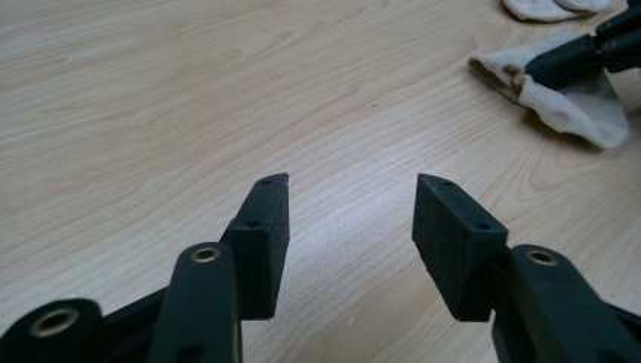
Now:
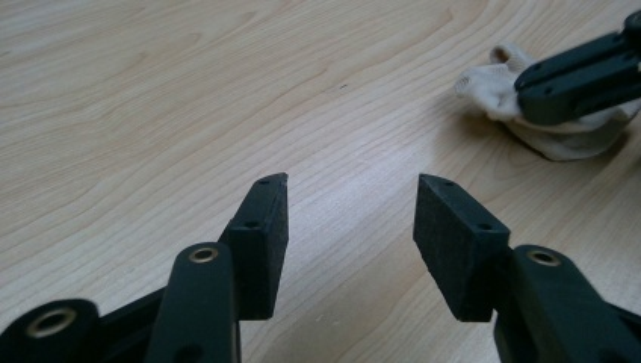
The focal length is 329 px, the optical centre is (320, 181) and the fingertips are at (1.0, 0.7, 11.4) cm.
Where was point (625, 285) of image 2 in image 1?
out of view
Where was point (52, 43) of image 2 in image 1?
[104, 52]
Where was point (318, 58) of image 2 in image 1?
[349, 78]
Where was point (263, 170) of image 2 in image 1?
[298, 179]
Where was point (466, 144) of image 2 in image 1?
[489, 166]
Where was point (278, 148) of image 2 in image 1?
[313, 161]
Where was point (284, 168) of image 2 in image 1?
[319, 179]
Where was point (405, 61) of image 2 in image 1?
[432, 85]
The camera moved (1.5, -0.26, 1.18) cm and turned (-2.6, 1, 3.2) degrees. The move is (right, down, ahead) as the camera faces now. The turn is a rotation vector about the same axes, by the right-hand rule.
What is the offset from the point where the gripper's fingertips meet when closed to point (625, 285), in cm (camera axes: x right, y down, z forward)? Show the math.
Match in image 1: out of view, so can't triangulate
Depth ≈ 14.6 cm
Right of the camera = (x - centre x) · depth / focal length = (625 - 320) · 14.6 / 329 = 13.5 cm
Down from the camera = (y - centre y) · depth / focal length = (285 - 181) · 14.6 / 329 = 4.6 cm
From the fingertips = (right, down, depth) - fingertips = (13.5, 4.6, 14.6) - (1.0, 0.7, 11.4) = (12.5, 3.9, 3.2) cm
Between the fingers? no
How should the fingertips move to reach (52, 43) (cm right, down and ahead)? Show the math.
Match in image 1: (104, 52)
Lens distortion: small
With the camera's turn undone = (104, 52) rotated by (2.6, -1, -3.2) degrees = (84, 46)
Shift in x = 84 - 52 = 32 px
Pixels from centre = 84 - 320 = -236 px
Depth = (focal length · move right - pixels from centre · move ahead) / shift = (329 · 1.5 - (-236) · 1.18) / 32 = (493.5 - (-278.48)) / 32 = 771.98 / 32 = 24.1 cm
Right of the camera ≈ -19.9 cm
Down from the camera ≈ -10.3 cm
From the fingertips = (right, down, depth) - fingertips = (-19.9, -10.3, 24.1) - (1.0, 0.7, 11.4) = (-20.9, -11.0, 12.7) cm
Between the fingers? no
